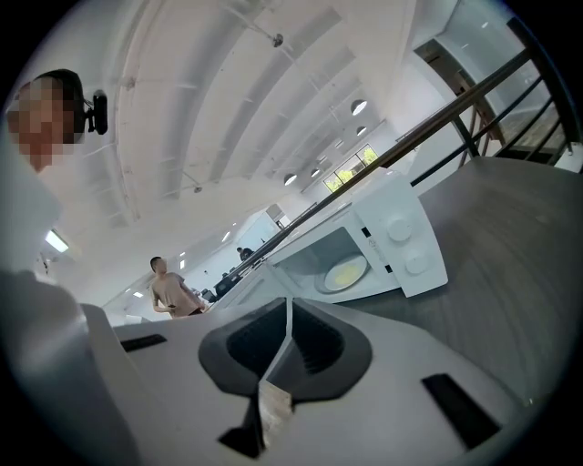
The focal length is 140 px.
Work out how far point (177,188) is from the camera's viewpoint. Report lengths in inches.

120.3

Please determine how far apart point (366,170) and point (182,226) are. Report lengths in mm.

4433

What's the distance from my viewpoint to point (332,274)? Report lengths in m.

0.470

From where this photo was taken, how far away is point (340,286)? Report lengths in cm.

39.1

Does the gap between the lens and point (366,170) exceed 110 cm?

no

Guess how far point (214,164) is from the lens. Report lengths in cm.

349.3

